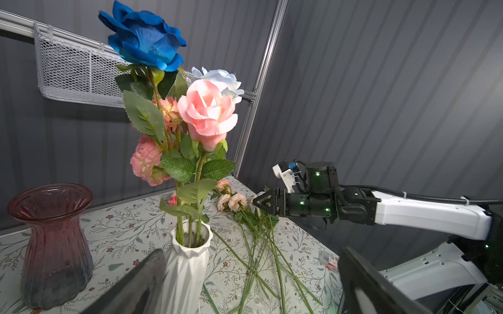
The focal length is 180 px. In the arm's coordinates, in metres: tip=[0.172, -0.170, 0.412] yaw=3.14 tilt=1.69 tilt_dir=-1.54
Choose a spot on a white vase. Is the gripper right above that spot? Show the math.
White vase: at (187, 259)
Spot straight below the gripper: below the picture
Error right in the picture ~ -0.054 m
Error up in the picture ~ 0.150 m
Picture right, in the arm's axes = (cos(yaw), sin(yaw)) = (cos(3.14), sin(3.14)) = (-1.000, 0.002)
Picture up, in the arm's axes = (-sin(yaw), cos(yaw)) = (-0.002, -1.000)
Move = error right * picture right + error up * picture up = -0.054 * (-1.000, 0.002) + 0.150 * (-0.002, -1.000) = (0.054, -0.150) m
Goal = tip + move = (0.172, -0.170) + (0.054, -0.150) = (0.226, -0.320) m
Length of the move = sqrt(0.054**2 + (-0.150)**2) = 0.159 m
Lined up (within 0.02 m)? 0.159 >= 0.02, so no
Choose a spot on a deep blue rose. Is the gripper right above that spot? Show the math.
Deep blue rose: at (145, 41)
Spot straight below the gripper: below the picture
Error right in the picture ~ -0.132 m
Error up in the picture ~ 0.130 m
Picture right, in the arm's axes = (cos(yaw), sin(yaw)) = (cos(3.14), sin(3.14)) = (-1.000, 0.002)
Picture up, in the arm's axes = (-sin(yaw), cos(yaw)) = (-0.002, -1.000)
Move = error right * picture right + error up * picture up = -0.132 * (-1.000, 0.002) + 0.130 * (-0.002, -1.000) = (0.132, -0.130) m
Goal = tip + move = (0.172, -0.170) + (0.132, -0.130) = (0.304, -0.300) m
Length of the move = sqrt(0.132**2 + (-0.130)**2) = 0.185 m
Lined up (within 0.02 m)? 0.185 >= 0.02, so no
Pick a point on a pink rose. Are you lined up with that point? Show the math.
Pink rose: at (207, 110)
Spot straight below the gripper: below the picture
Error right in the picture ~ -0.054 m
Error up in the picture ~ 0.091 m
Picture right, in the arm's axes = (cos(yaw), sin(yaw)) = (cos(3.14), sin(3.14)) = (-1.000, 0.002)
Picture up, in the arm's axes = (-sin(yaw), cos(yaw)) = (-0.002, -1.000)
Move = error right * picture right + error up * picture up = -0.054 * (-1.000, 0.002) + 0.091 * (-0.002, -1.000) = (0.054, -0.091) m
Goal = tip + move = (0.172, -0.170) + (0.054, -0.091) = (0.226, -0.261) m
Length of the move = sqrt(0.054**2 + (-0.091)**2) = 0.106 m
Lined up (within 0.02 m)? 0.106 >= 0.02, so no
